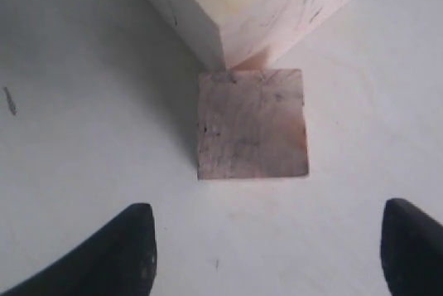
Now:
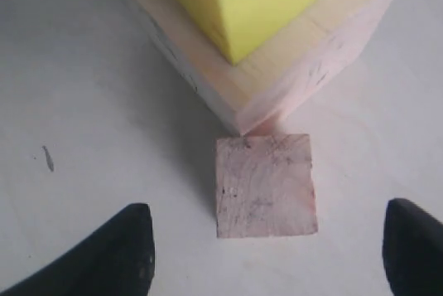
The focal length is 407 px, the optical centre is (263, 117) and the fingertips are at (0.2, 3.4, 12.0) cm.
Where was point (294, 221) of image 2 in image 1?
[283, 162]
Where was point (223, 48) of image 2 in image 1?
out of view
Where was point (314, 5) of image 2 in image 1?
out of view
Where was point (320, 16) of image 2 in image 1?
out of view
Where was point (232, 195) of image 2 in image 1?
[215, 133]
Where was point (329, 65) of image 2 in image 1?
out of view
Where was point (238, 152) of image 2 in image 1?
[223, 88]
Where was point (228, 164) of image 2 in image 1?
[211, 100]
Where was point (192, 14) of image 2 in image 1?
out of view
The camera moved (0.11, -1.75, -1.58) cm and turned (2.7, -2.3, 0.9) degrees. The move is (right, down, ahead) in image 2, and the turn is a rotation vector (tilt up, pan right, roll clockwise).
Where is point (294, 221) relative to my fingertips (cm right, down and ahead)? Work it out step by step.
Same point in image 1: (283, 162)
Lens distortion: small
Without the rotation = (283, 162) rotated by (-2.7, 2.3, -0.9) degrees = (300, 181)
Shift in y = 181 - 221 = -40 px
Pixels from centre = 181 - 117 = 64 px
Depth = (focal length * move down - pixels from centre * move ahead) / shift = (407 * (-1.75) - 64 * (-1.58)) / (-40) = (-712.25 - (-101.12)) / (-40) = -611.13 / (-40) = 15.3 cm
Right of the camera = (x - centre x) * depth / focal length = (294 - 263) * 15.3 / 407 = 1.2 cm
Down from the camera = (y - centre y) * depth / focal length = (221 - 117) * 15.3 / 407 = 3.9 cm
From the fingertips = (right, down, depth) - fingertips = (1.2, 3.9, 15.3) - (0.2, 3.4, 12.0) = (1.0, 0.5, 3.3) cm
If I closed now, would that point be between the fingertips? no
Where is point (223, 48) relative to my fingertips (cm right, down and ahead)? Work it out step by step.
Same point in image 1: out of view, so can't triangulate
Depth ~ 12.1 cm
Right of the camera = (x - centre x) * depth / focal length = (223 - 263) * 12.1 / 407 = -1.2 cm
Down from the camera = (y - centre y) * depth / focal length = (48 - 117) * 12.1 / 407 = -2.1 cm
From the fingertips = (right, down, depth) - fingertips = (-1.2, -2.1, 12.1) - (0.2, 3.4, 12.0) = (-1.4, -5.5, 0.1) cm
If I closed now, would that point be between the fingertips? no
